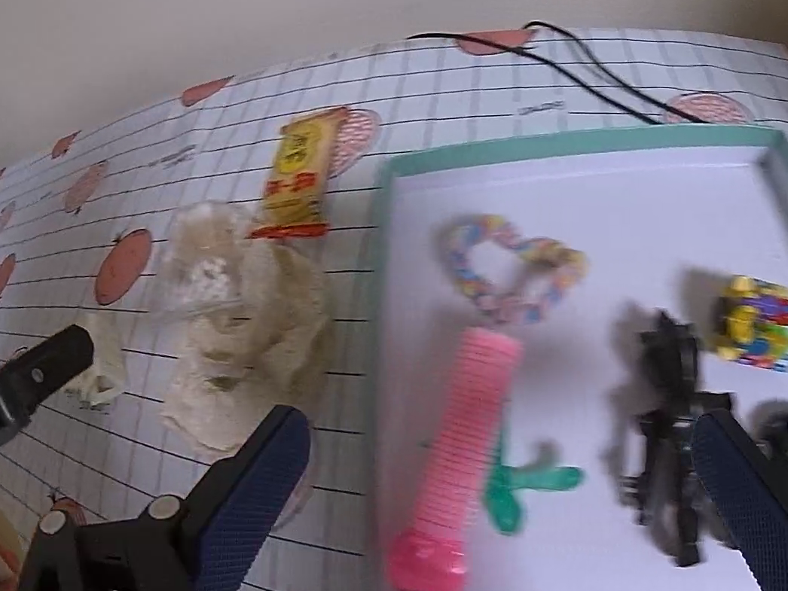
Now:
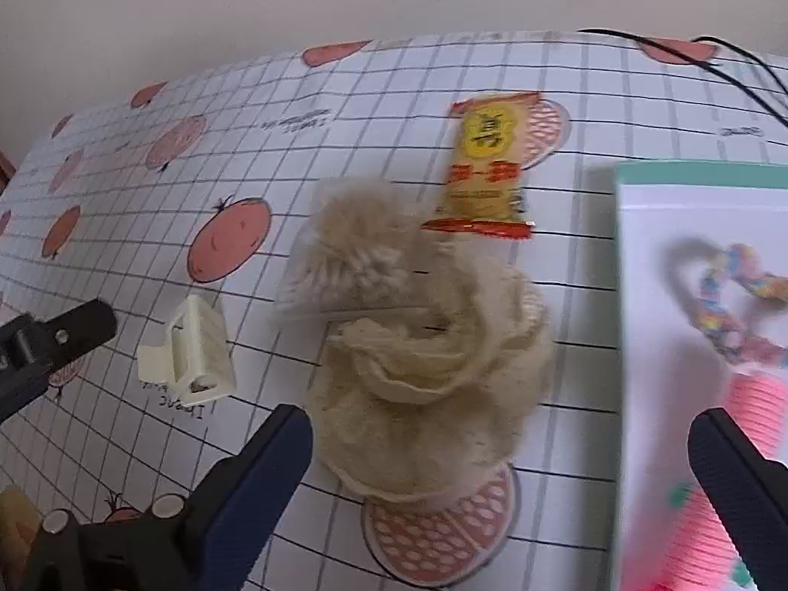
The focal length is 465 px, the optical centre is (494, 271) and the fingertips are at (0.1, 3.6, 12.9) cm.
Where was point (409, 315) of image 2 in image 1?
[230, 310]
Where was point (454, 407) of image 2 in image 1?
[252, 382]
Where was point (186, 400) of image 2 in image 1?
[95, 401]
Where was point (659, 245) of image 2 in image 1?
[432, 225]
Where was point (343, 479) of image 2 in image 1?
[196, 447]
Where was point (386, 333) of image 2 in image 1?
[212, 326]
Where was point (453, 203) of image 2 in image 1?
[269, 214]
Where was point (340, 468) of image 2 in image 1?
[194, 438]
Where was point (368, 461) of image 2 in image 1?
[210, 429]
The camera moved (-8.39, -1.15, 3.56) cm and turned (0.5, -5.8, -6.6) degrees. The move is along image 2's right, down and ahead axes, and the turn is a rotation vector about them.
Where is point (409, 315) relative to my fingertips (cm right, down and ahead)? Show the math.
In image 1: (230, 310)
Lens distortion: too large to triangulate
Depth ≈ 19.7 cm
Right of the camera = (x - centre x) · depth / focal length = (409 - 494) · 19.7 / 465 = -3.6 cm
Down from the camera = (y - centre y) · depth / focal length = (315 - 271) · 19.7 / 465 = 1.9 cm
From the fingertips = (right, down, depth) - fingertips = (-3.6, 1.9, 19.7) - (0.1, 3.6, 12.9) = (-3.7, -1.7, 6.8) cm
Is that point where the fingertips would close? no
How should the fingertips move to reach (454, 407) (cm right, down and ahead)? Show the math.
In image 1: (252, 382)
Lens distortion: too large to triangulate
Depth ≈ 16.6 cm
Right of the camera ≈ -1.5 cm
Down from the camera ≈ 5.0 cm
From the fingertips = (right, down, depth) - fingertips = (-1.5, 5.0, 16.6) - (0.1, 3.6, 12.9) = (-1.6, 1.4, 3.7) cm
Is that point where the fingertips would close? no
